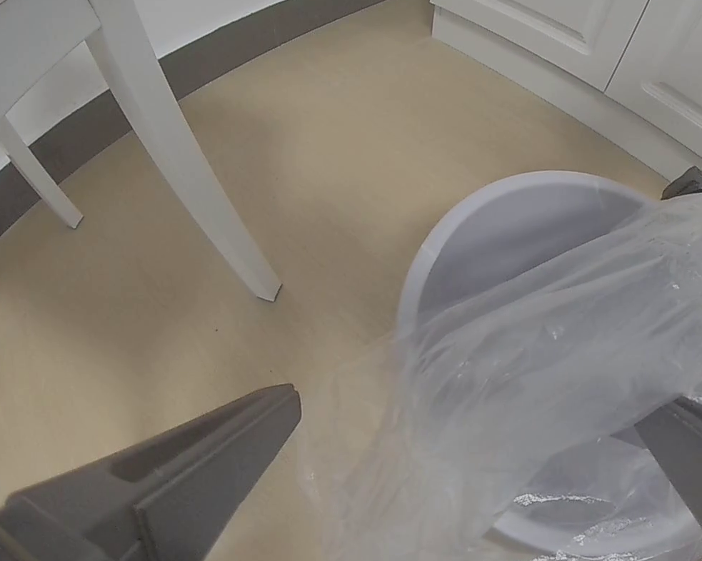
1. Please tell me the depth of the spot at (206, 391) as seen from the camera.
The camera is separated from the spot at (206, 391) by 42.7 centimetres.
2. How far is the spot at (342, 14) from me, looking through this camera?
From where the picture was taken, the spot at (342, 14) is about 72.3 centimetres away.
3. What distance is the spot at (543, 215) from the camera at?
Seen from the camera, the spot at (543, 215) lies at a depth of 23.9 centimetres.
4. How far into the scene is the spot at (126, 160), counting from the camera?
The camera is separated from the spot at (126, 160) by 59.5 centimetres.
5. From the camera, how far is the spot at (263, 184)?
The camera sees the spot at (263, 184) at a depth of 54.3 centimetres.
